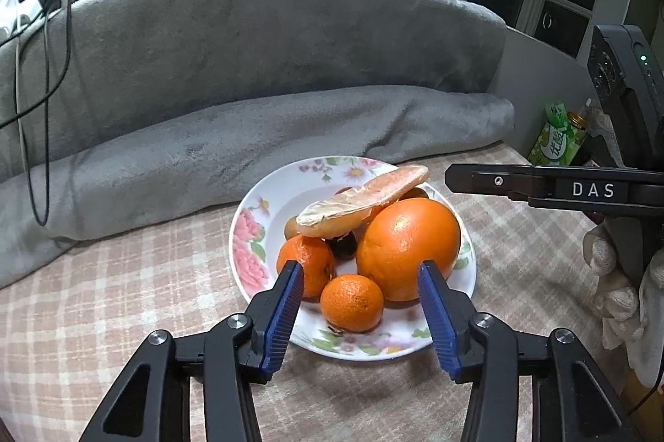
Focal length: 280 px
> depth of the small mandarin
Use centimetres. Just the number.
14.0
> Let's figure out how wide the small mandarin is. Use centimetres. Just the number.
3.5
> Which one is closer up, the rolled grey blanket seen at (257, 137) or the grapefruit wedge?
grapefruit wedge
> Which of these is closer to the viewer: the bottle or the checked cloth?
checked cloth
